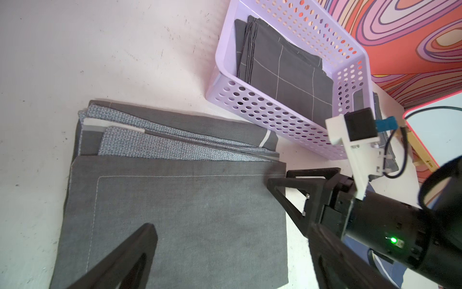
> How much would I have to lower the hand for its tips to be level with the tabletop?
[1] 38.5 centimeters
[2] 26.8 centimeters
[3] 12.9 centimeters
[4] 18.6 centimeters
3
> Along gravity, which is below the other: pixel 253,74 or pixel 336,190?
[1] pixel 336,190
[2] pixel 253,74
2
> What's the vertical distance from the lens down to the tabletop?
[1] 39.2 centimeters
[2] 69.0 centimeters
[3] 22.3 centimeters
3
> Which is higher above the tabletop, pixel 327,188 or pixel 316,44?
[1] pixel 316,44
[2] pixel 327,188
2
